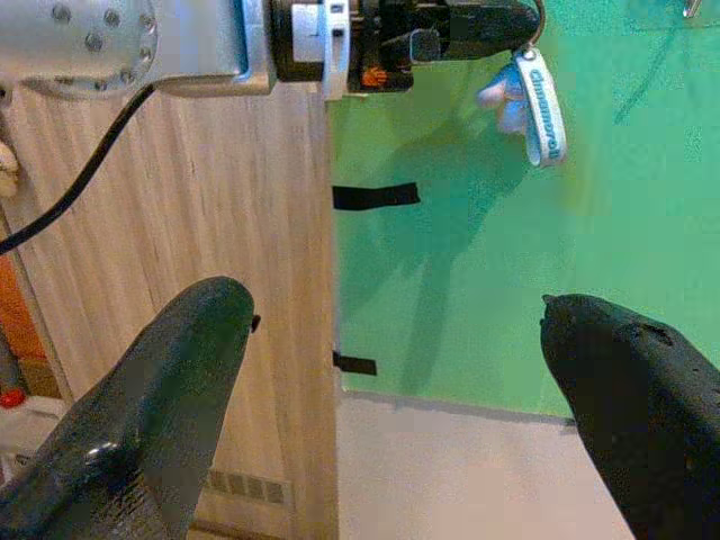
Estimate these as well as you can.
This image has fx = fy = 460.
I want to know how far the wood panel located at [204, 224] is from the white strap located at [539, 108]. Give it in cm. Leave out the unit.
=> 47.2
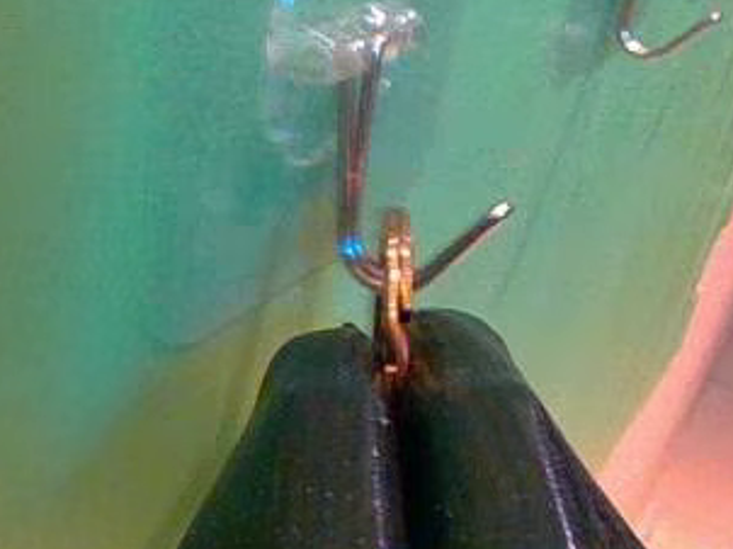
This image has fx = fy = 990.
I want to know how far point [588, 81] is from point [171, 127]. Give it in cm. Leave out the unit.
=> 10.4
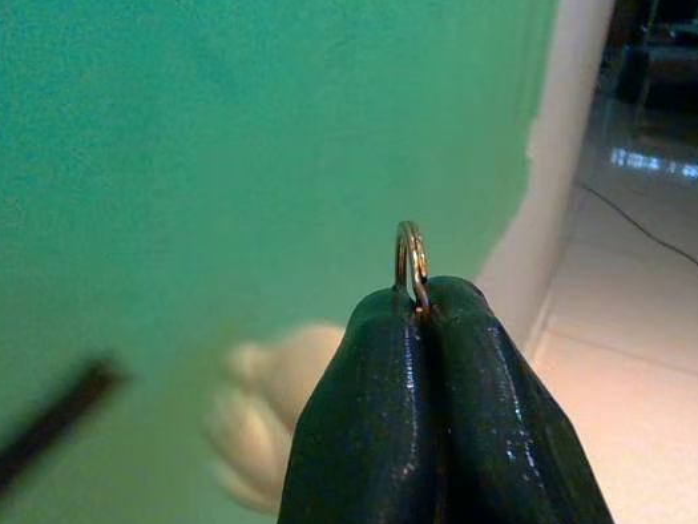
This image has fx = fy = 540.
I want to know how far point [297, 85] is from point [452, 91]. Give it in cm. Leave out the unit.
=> 15.2
